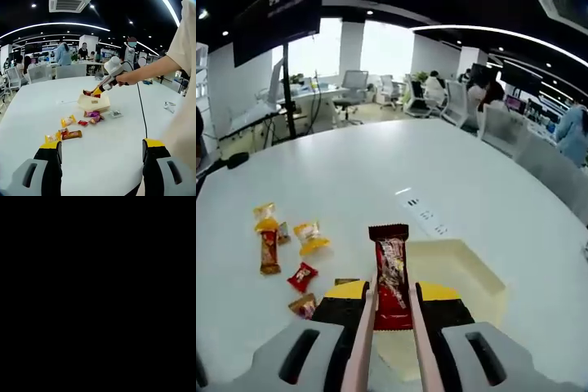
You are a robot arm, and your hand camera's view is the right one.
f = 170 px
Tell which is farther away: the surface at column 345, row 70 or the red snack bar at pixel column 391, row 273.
It's the surface at column 345, row 70.

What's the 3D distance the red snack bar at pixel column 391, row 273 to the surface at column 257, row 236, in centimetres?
Best guess: 28.1 centimetres.

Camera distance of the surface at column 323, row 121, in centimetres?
Depth: 220.3 centimetres.

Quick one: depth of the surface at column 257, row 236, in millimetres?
247 millimetres or so.

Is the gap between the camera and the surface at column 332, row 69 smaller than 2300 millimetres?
no

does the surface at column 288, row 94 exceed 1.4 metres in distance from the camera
no

